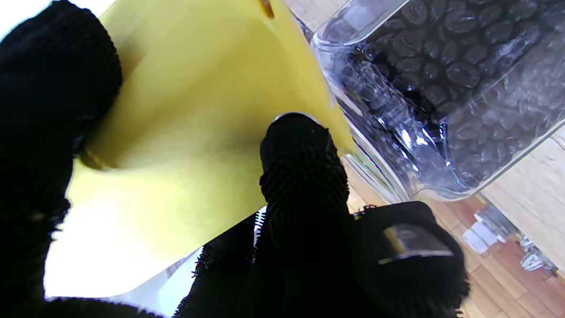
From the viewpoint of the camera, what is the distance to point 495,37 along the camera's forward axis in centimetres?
11.2

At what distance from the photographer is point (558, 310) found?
459mm

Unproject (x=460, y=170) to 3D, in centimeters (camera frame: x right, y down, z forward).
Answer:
(7.6, 0.5, 12.6)

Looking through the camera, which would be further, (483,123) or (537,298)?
(537,298)

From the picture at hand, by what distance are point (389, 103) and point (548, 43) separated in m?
0.060

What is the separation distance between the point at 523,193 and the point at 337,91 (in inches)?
12.70

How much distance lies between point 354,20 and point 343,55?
18 millimetres

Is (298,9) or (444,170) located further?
(298,9)

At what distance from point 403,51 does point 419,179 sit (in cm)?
5.7

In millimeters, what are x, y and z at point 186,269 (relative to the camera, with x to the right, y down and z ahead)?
(-213, 244, 635)

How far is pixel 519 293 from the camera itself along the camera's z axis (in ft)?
1.581

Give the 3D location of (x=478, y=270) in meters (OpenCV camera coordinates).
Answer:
(0.345, 0.195, 0.508)

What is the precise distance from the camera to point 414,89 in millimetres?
118

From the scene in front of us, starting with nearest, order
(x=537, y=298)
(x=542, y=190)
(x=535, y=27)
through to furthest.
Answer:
1. (x=535, y=27)
2. (x=542, y=190)
3. (x=537, y=298)

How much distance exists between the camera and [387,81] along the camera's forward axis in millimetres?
123

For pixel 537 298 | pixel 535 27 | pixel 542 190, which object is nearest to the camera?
pixel 535 27

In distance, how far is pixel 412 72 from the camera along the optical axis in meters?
0.118

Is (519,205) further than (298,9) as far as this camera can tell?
No

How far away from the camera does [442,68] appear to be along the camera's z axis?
0.115 meters

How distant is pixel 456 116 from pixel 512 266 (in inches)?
21.36

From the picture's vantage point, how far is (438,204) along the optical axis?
21.91 inches

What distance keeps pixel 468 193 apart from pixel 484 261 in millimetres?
492

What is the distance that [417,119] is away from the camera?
121 millimetres
